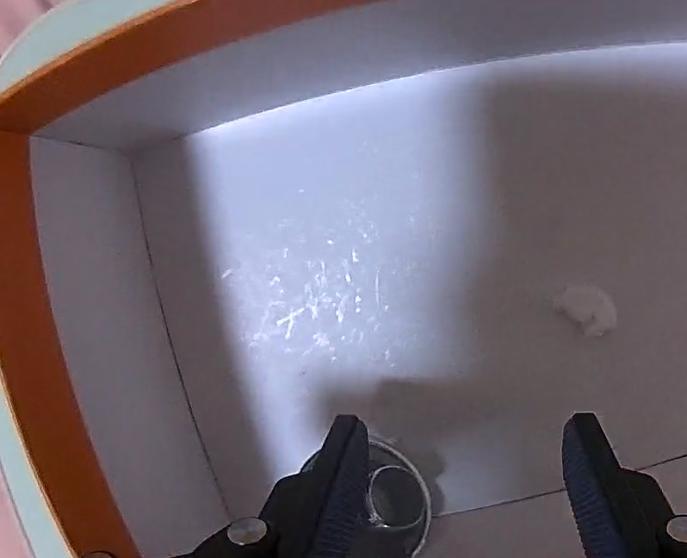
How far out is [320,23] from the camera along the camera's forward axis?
9.1 centimetres

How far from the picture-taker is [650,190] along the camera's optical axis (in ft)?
0.397

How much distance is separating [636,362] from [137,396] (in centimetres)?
13.2

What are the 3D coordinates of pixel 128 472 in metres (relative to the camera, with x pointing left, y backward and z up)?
(0.052, -0.112, -0.044)

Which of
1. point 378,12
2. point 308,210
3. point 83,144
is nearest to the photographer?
point 378,12

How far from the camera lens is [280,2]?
0.263ft

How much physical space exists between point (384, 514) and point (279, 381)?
0.151 ft

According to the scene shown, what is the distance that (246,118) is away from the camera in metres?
0.138

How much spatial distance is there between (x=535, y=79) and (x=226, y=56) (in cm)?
7.8

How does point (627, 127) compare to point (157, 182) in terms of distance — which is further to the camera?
point (157, 182)

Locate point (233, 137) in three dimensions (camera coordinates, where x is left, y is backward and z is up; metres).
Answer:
(0.031, -0.139, 0.038)

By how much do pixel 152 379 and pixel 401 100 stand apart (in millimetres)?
97

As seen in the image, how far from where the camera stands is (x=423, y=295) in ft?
0.445

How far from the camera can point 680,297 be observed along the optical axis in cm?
12.3

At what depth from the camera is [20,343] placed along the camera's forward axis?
0.091 m

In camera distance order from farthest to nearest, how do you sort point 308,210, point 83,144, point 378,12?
point 308,210
point 83,144
point 378,12

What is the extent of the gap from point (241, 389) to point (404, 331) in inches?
1.95

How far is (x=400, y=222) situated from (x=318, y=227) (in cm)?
2.2

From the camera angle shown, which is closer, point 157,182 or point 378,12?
point 378,12

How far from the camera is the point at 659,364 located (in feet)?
0.413

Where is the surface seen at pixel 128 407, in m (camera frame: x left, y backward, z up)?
(0.054, -0.120, -0.030)

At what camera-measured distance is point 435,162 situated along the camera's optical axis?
131 millimetres

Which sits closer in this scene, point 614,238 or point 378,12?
point 378,12
